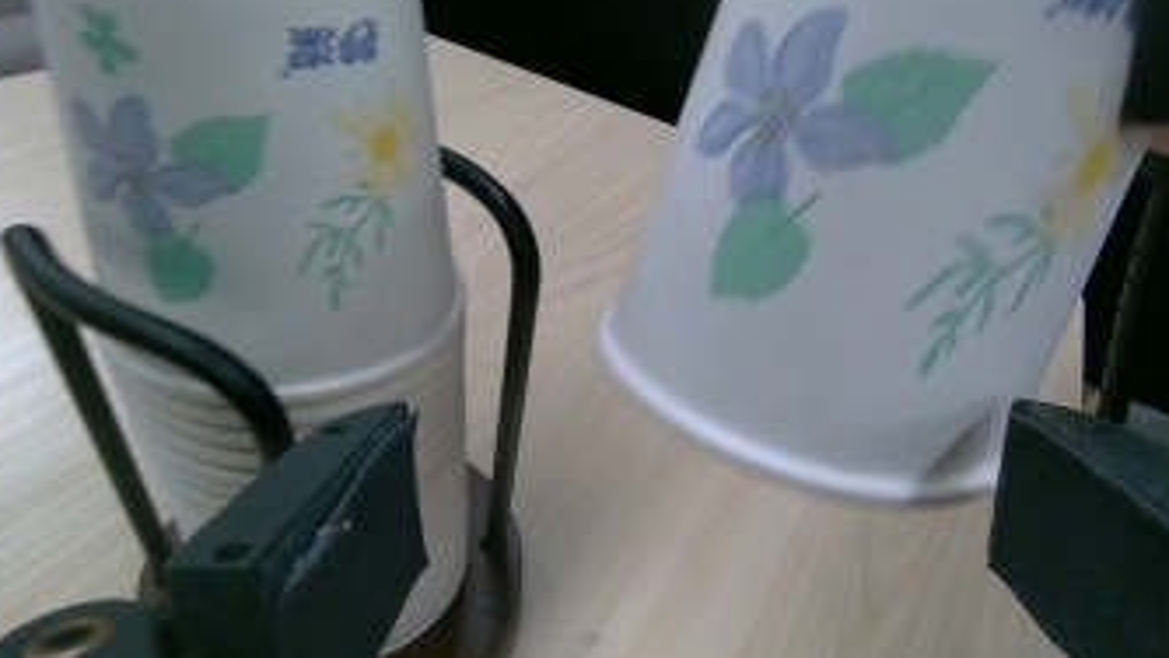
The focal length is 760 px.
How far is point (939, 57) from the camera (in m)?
0.081
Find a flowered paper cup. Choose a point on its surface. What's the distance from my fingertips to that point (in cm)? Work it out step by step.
Where the fingertips would meet: at (698, 446), depth ≈ 11.4 cm
Flowered paper cup: at (904, 162), depth ≈ 8.5 cm
Ahead = object depth − fingertip depth = 8.5 − 11.4 = -2.9 cm
Right of the fingertips ≈ 2.1 cm
Down from the fingertips ≈ -3.4 cm
Straight-line distance = √(ahead² + right² + down²) = √((-2.9)² + 2.1² + (-3.4)²) = 4.9 cm
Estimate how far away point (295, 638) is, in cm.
6.4
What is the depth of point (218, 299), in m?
0.125
